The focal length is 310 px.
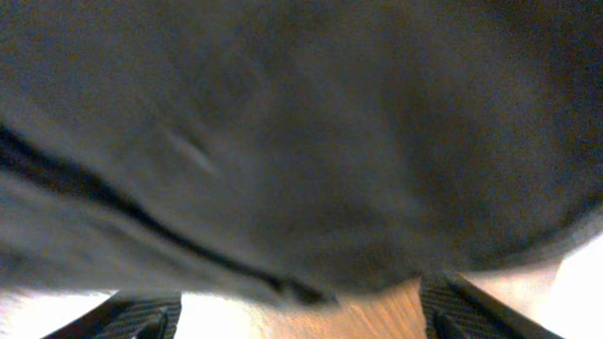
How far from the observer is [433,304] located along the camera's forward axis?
0.085 meters

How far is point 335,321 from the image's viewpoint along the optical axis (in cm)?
17.6

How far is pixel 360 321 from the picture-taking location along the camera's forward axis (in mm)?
190

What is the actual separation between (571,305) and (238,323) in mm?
557

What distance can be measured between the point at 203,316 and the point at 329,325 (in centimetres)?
7.8

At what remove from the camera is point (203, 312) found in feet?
0.425

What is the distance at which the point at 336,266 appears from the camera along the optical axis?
0.170 m

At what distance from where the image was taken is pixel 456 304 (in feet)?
0.243

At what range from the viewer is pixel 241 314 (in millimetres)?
141

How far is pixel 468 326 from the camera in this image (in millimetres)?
70

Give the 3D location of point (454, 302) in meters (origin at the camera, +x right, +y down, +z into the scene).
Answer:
(0.038, 0.033, 0.075)

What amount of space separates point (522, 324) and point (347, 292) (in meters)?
0.126

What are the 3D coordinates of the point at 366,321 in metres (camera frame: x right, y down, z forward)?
(0.041, 0.096, 0.194)

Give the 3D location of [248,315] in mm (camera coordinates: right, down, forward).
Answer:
(-25, 68, 143)

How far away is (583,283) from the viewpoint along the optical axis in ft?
1.369
